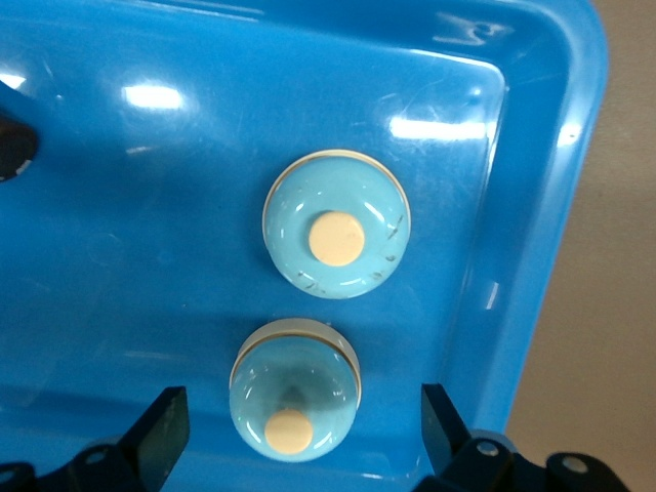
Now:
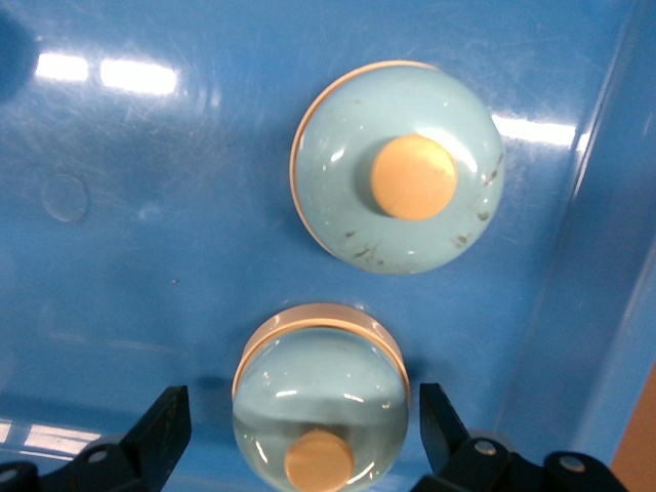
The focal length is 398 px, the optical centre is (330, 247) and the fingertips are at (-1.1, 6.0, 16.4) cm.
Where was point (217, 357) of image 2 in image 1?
[219, 360]
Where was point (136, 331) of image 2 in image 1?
[158, 344]
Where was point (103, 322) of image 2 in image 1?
[133, 338]
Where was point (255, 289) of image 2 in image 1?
[244, 309]
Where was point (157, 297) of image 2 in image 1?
[172, 318]
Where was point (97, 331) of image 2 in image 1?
[129, 346]
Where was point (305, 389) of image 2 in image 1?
[278, 381]
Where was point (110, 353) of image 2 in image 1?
[138, 361]
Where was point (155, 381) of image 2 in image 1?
[173, 380]
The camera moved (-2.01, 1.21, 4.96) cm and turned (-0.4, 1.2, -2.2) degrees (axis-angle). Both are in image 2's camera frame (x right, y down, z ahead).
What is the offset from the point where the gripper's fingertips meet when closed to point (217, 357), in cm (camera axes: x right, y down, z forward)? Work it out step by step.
Match in image 1: (219, 360)
Lens distortion: small, but the parallax is too slight for a reliable depth
Estimated depth ≈ 15.2 cm
Right of the camera = (x − centre x) × depth / focal length = (217 − 330) × 15.2 / 398 = -4.3 cm
Down from the camera = (y − centre y) × depth / focal length = (357 − 247) × 15.2 / 398 = 4.2 cm
From the fingertips = (right, down, depth) − fingertips = (-4.3, 4.2, 15.2) − (-1.1, 6.0, 16.4) = (-3.2, -1.8, -1.2) cm
Between the fingers? no
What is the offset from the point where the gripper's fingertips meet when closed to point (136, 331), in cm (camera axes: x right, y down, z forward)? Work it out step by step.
Match in image 1: (158, 344)
Lens distortion: small
With the camera's turn undone = (158, 344) rotated by (0.4, -1.2, 2.2) degrees = (145, 335)
Shift in x = 145 − 136 = 9 px, too small to triangulate
Estimated depth ≈ 14.9 cm
Right of the camera = (x − centre x) × depth / focal length = (136 − 330) × 14.9 / 398 = -7.3 cm
Down from the camera = (y − centre y) × depth / focal length = (331 − 247) × 14.9 / 398 = 3.1 cm
From the fingertips = (right, down, depth) − fingertips = (-7.3, 3.1, 14.9) − (-1.1, 6.0, 16.4) = (-6.2, -2.9, -1.5) cm
Between the fingers? no
